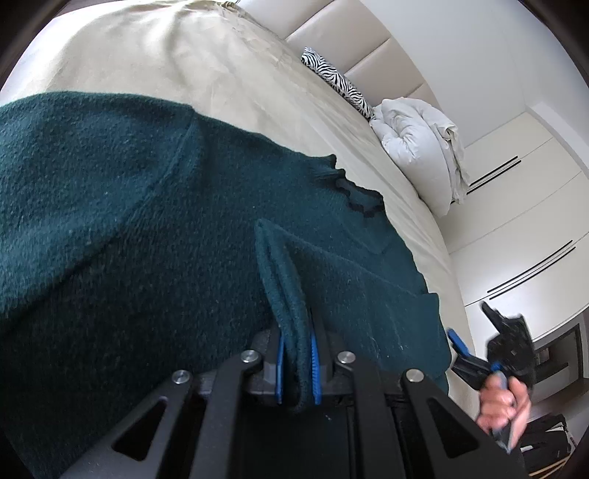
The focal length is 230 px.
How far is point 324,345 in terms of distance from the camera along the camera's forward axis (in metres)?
0.090

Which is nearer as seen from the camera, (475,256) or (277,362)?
(277,362)

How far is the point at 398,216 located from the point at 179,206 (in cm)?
48.8

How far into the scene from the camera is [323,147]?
315mm

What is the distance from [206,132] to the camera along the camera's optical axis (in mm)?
138

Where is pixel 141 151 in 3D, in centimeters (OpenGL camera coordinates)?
(-8.8, 5.9, -9.8)

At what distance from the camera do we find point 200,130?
0.134 meters

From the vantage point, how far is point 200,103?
0.152 meters

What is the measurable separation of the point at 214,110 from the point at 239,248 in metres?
0.134

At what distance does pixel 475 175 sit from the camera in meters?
1.606

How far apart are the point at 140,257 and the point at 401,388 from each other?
117 millimetres

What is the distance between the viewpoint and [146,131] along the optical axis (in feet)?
0.337

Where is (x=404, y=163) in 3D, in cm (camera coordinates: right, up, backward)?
(52.0, 43.3, -92.3)

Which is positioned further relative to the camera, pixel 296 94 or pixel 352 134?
pixel 352 134

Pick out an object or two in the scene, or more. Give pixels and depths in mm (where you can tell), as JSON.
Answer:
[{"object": "beige bed", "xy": [191, 55]}, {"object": "padded headboard", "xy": [353, 41]}, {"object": "zebra-print cushion", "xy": [331, 79], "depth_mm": 984}, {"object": "bundled white duvet", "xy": [420, 147], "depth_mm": 856}, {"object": "dark teal knitted sweater", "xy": [129, 228], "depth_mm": 82}]

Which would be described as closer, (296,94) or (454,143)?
(296,94)

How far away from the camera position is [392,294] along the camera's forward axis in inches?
8.77

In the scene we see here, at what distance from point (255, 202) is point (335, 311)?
95 mm
